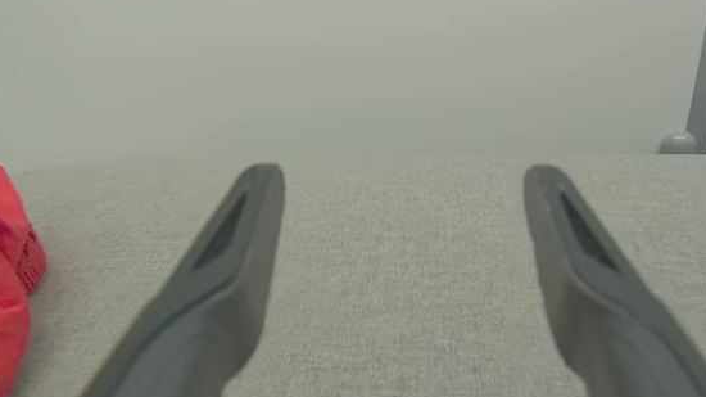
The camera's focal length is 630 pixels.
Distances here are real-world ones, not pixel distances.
How far is the point at (701, 112) located from the point at (375, 251)?
Answer: 50.9 cm
distance from camera to the point at (659, 99)?
Answer: 64.6 cm
Compared with the point at (399, 242), is the point at (217, 289) closer to the camera?
Answer: Yes
distance camera the point at (666, 208)
Answer: 33.2 cm
Measure how far the point at (399, 242) and the point at (666, 208) are from each other.
Answer: 14.9 cm
quick check: the point at (701, 112) or the point at (375, 251) closer to cam?
Answer: The point at (375, 251)
